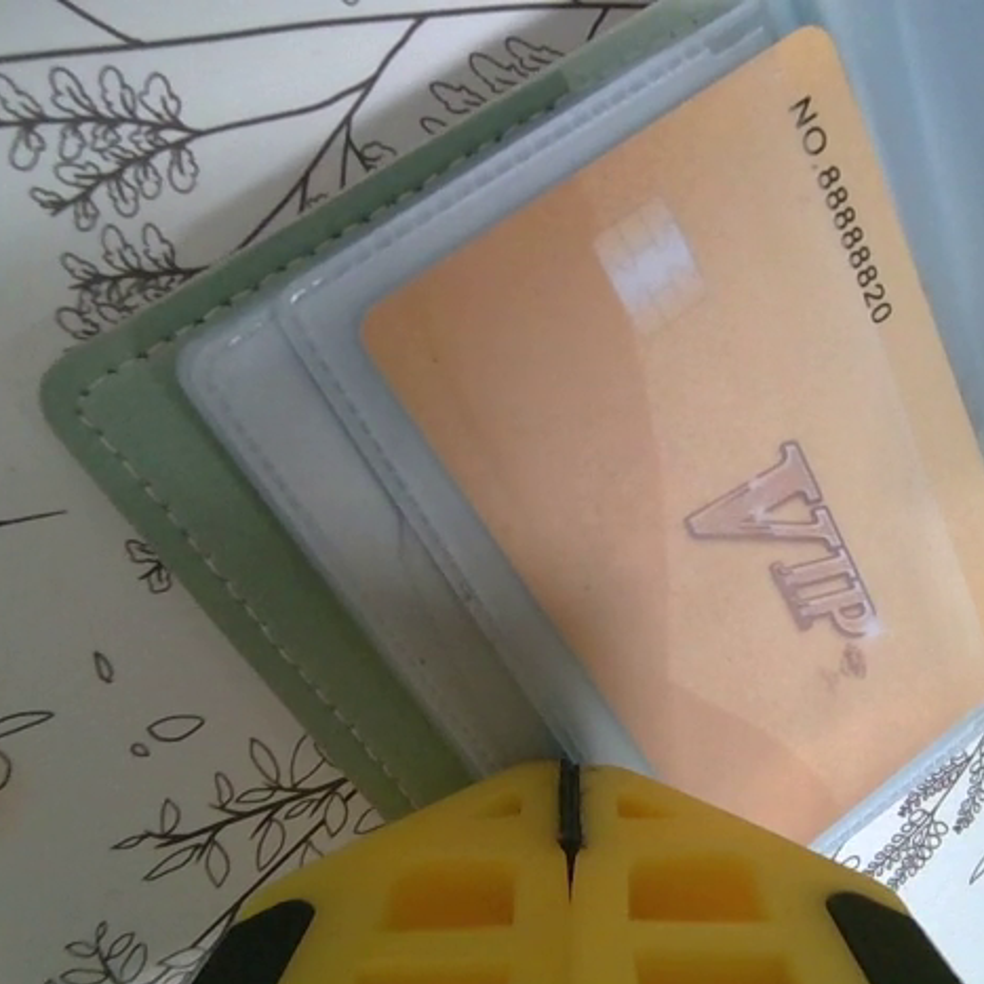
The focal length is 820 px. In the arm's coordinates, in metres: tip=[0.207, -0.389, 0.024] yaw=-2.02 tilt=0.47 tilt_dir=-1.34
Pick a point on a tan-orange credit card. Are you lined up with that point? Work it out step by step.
Tan-orange credit card: at (679, 380)
Spot straight below the gripper: (541, 772)
Error right in the image ≈ 0.010 m
Error up in the image ≈ 0.048 m
Image right, in the arm's axes = (cos(yaw), sin(yaw)) = (cos(-2.02), sin(-2.02)) = (-0.434, -0.901)
Image up, in the arm's axes = (-sin(yaw), cos(yaw)) = (0.901, -0.434)
Move = error right × image right + error up × image up = 0.010 × (-0.434, -0.901) + 0.048 × (0.901, -0.434) = (0.039, -0.030) m
Goal = tip + move = (0.207, -0.389) + (0.039, -0.030) = (0.246, -0.419) m
Length of the move = √(0.039² + (-0.030)²) = 0.049 m
Lined up (within 0.02 m)? 0.049 ≥ 0.02, so no
